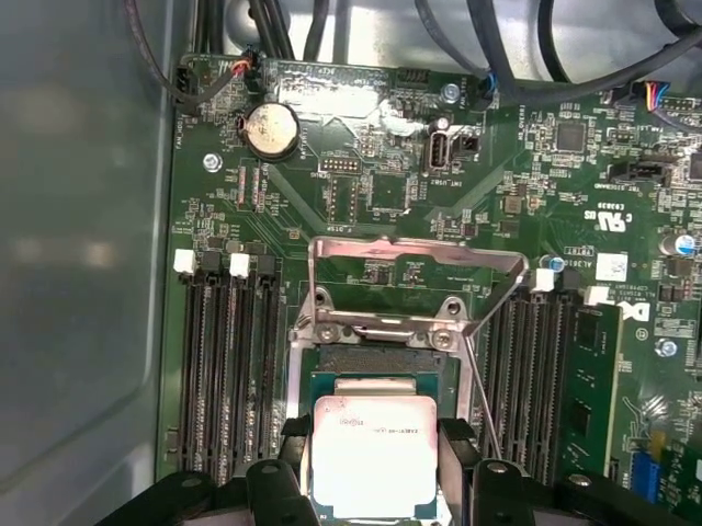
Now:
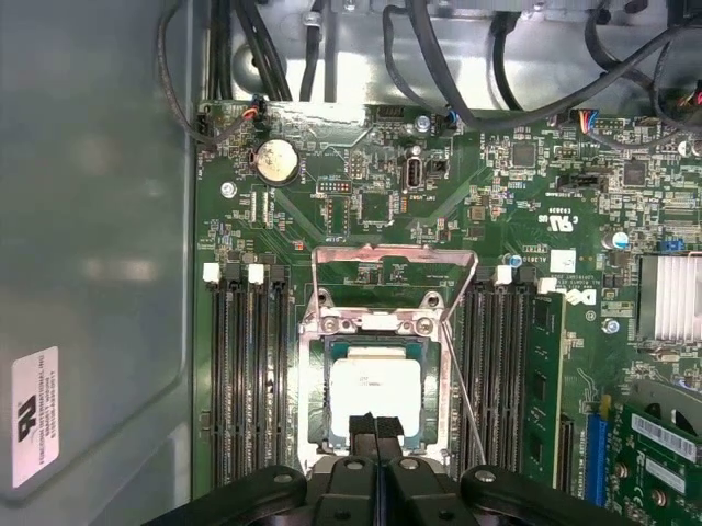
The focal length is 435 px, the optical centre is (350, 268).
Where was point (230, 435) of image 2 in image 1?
[202, 459]
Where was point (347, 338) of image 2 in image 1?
[347, 348]
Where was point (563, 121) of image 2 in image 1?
[621, 97]
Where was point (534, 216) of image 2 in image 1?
[580, 211]
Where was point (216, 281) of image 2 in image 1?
[190, 271]
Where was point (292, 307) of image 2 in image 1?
[283, 308]
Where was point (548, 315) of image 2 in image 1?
[598, 331]
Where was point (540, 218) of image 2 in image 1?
[586, 214]
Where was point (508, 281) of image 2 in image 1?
[549, 288]
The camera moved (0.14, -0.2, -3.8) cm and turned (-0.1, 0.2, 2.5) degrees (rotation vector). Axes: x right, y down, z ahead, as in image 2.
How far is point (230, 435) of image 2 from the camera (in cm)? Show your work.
Match in image 1: (202, 459)
Lens distortion: small
Corrected for the turn = (202, 459) rotated by (0.1, -0.2, -2.5) degrees = (209, 465)
Disparity in y = 465 − 435 = 30 px
Pixels from centre = 465 − 268 = 197 px
Depth = (focal length × move down − pixels from centre × move ahead) ÷ disparity = (435 × (-0.2) − 197 × (-3.8)) ÷ 30 = (-87 − (-748.6)) ÷ 30 = 661.6 ÷ 30 = 22.1 cm
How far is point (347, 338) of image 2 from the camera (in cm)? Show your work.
Match in image 1: (347, 348)
Lens distortion: small
Corrected for the turn = (347, 348) rotated by (0.1, -0.2, -2.5) degrees = (349, 347)
Disparity in y = 347 − 338 = 9 px, too small to triangulate
Estimated depth ≈ 21.6 cm
